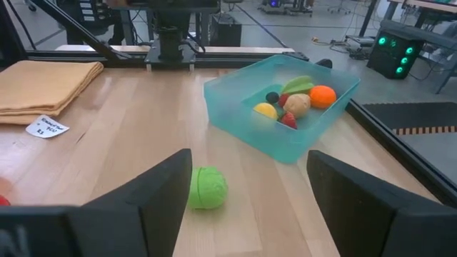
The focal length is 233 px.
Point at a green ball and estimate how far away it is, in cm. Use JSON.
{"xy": [208, 187], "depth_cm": 25.2}
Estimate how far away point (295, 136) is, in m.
0.301
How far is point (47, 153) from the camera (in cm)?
32.5
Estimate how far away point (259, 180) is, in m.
0.310
